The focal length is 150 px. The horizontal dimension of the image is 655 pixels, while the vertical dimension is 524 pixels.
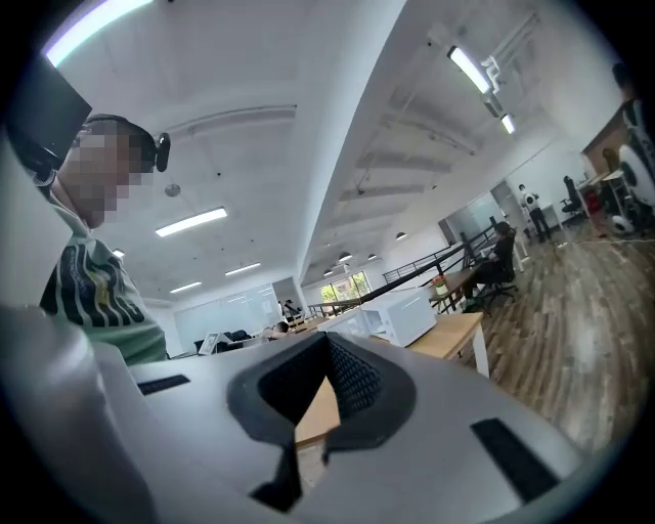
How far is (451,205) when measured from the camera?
497.9cm

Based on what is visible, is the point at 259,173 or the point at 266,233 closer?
the point at 259,173

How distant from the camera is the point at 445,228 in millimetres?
5795

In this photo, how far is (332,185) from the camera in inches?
57.56

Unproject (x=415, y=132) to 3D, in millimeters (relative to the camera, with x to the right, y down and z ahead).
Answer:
(1918, -2813, 2560)

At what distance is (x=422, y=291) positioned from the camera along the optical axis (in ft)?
2.72

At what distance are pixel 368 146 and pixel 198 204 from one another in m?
3.75

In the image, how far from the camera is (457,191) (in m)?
4.63

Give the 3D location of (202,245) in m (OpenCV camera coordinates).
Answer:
(-3.702, -0.449, 3.829)

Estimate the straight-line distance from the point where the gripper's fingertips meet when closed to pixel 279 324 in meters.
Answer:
2.58

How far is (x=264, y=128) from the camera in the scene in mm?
1802

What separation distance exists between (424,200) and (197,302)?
10.12m

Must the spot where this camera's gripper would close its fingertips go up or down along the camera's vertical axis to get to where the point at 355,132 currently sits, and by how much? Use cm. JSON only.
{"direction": "up", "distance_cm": 98.4}

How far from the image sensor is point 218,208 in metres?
1.95

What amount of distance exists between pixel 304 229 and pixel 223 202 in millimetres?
1898

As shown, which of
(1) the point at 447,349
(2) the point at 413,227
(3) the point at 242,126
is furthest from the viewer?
(2) the point at 413,227

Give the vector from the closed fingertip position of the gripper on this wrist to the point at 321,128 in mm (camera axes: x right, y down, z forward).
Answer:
(-48, -1300, 1097)

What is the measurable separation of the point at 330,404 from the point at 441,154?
19.641 ft

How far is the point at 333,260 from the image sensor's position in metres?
7.50

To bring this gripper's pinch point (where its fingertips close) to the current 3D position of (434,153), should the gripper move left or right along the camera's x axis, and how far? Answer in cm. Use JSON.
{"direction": "right", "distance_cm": 308.8}

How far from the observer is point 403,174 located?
13.809 ft

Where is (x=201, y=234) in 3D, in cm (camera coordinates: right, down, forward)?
(-336.6, -67.7, 342.4)

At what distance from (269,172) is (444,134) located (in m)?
4.06

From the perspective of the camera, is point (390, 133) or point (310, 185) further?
point (390, 133)

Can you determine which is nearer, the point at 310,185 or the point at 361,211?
the point at 310,185

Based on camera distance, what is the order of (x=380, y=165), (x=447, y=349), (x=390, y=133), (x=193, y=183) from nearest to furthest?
(x=447, y=349), (x=193, y=183), (x=390, y=133), (x=380, y=165)

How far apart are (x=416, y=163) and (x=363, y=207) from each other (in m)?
2.31
